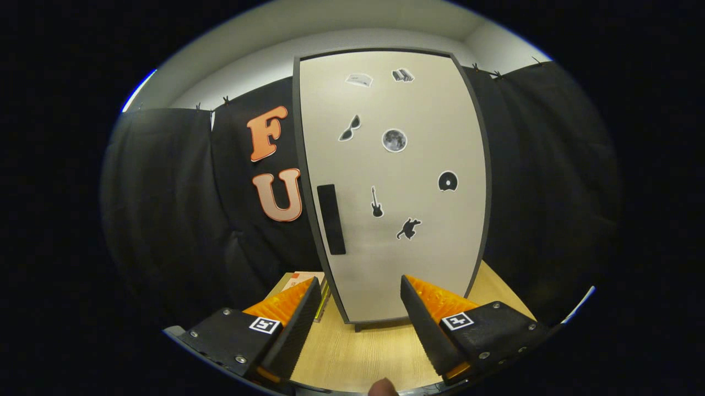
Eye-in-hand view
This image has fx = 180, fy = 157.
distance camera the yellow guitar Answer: not in this picture
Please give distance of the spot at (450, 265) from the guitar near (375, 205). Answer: around 21.7cm
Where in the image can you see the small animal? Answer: (408, 229)
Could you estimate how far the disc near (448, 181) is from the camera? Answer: around 27.5cm
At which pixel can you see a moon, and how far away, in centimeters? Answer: (394, 140), 26.2cm
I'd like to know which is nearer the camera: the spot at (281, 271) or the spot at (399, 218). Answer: the spot at (399, 218)
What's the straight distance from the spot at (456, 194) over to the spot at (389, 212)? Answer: around 12.5cm
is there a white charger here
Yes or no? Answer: no
